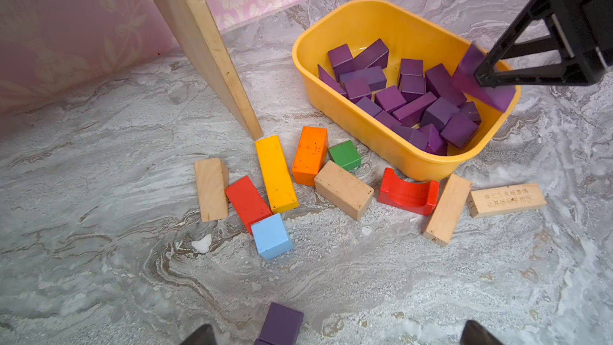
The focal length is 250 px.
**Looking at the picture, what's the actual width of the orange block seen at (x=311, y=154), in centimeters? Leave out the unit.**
3.3

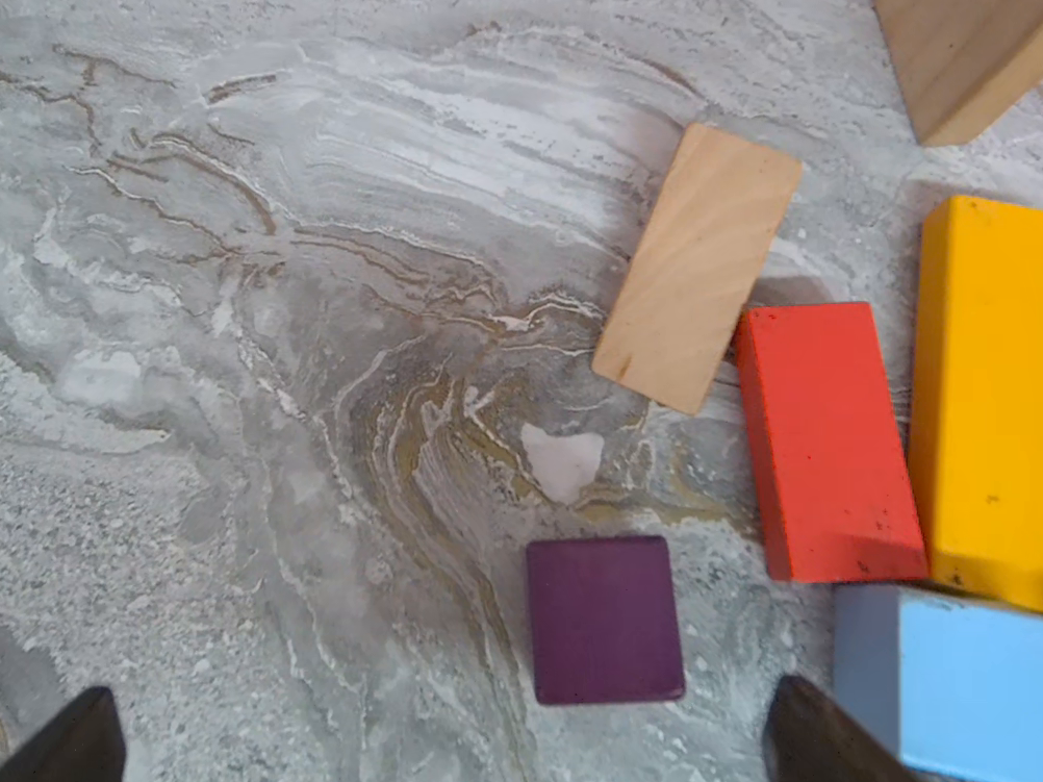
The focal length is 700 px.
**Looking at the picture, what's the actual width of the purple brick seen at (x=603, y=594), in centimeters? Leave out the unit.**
2.9

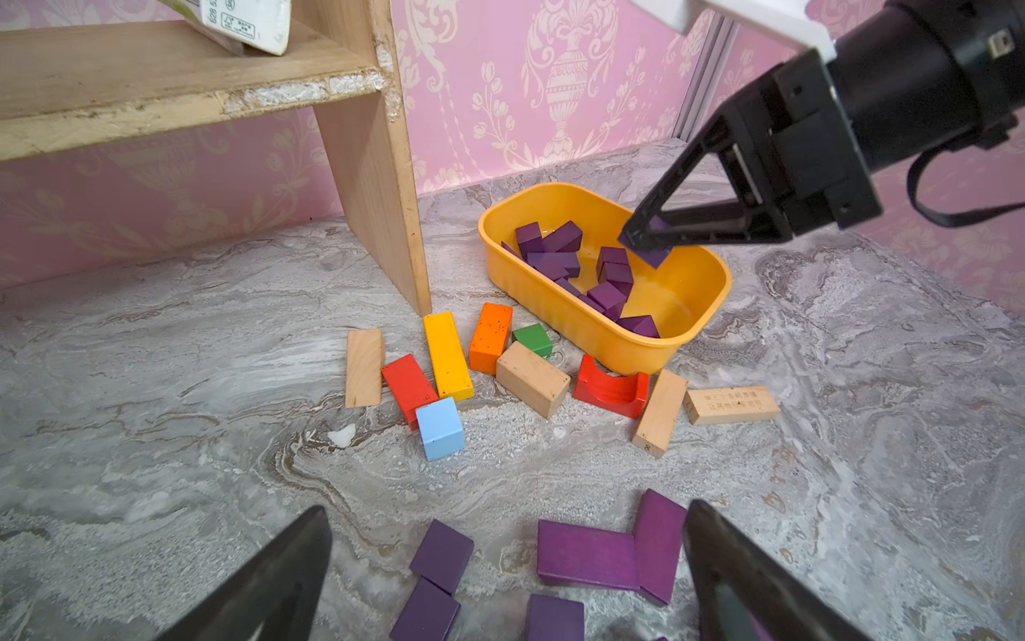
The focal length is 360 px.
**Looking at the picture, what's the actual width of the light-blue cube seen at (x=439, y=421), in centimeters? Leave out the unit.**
3.0

